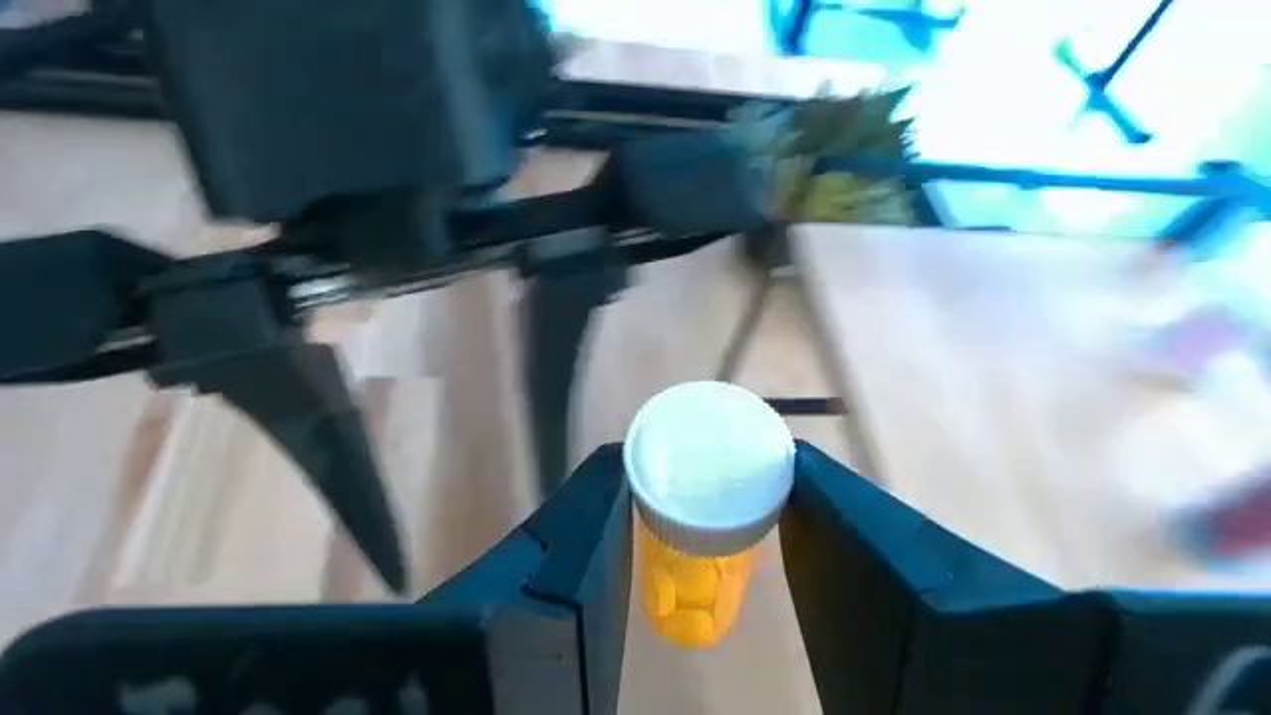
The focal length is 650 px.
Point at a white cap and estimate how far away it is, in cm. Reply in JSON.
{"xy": [707, 449], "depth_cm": 9.7}
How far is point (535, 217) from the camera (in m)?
0.179
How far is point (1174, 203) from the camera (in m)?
0.296
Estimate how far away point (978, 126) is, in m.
2.441
